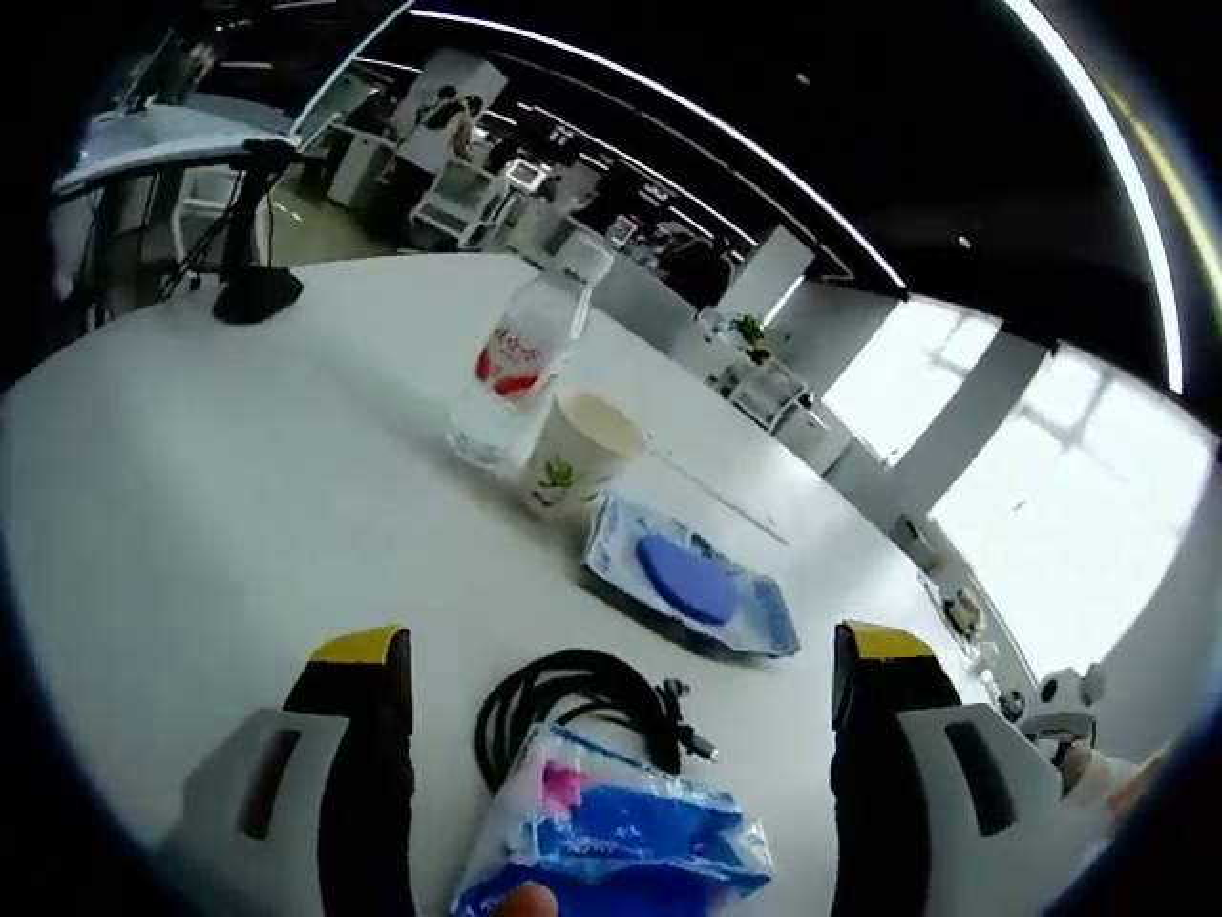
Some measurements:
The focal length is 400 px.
Guess the length of the paper cup @ x=587, y=444. Reply in plain English. About 3.8 inches.
Is the blue tissue pack @ x=646, y=562 nearer the camera than the paper cup @ x=587, y=444, or is it the reverse? Reply in plain English. The paper cup, by the look of it.
How wide do my fingers need to spread to hold the paper cup @ x=587, y=444? Reply in plain English. Best guess: 2.3 inches.
